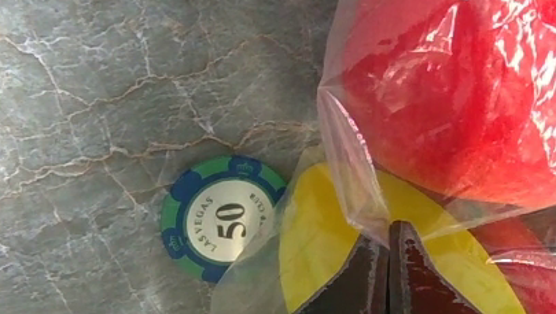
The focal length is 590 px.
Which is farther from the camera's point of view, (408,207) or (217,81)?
(217,81)

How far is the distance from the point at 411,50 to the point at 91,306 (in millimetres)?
119

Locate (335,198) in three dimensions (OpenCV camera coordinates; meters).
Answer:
(0.017, 0.012, 0.168)

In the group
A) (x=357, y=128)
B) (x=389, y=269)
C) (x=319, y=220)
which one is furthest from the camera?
(x=319, y=220)

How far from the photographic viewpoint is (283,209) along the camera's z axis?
184mm

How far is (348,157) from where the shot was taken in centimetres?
15.0

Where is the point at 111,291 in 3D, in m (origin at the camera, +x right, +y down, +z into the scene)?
(-0.047, 0.039, 0.184)

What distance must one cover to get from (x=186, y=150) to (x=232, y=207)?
0.87 inches

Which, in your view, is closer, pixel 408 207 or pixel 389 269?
pixel 389 269

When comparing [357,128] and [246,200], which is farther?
[246,200]

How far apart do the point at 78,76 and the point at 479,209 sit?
11.0cm

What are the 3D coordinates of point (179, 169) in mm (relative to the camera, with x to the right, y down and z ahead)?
(-28, 4, 181)

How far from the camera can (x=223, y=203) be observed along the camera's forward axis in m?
0.18

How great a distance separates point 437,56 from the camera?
0.13 m

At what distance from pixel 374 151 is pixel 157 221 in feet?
0.23

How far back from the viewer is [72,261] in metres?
0.18

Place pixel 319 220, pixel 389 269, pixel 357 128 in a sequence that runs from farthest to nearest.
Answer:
pixel 319 220 > pixel 357 128 > pixel 389 269

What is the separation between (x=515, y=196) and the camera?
0.14 metres

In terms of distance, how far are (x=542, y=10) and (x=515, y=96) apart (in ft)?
0.07

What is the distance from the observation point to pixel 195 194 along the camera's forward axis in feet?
0.60

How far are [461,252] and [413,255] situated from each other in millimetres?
42

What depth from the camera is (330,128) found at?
15.0 cm

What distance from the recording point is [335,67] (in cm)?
14.8
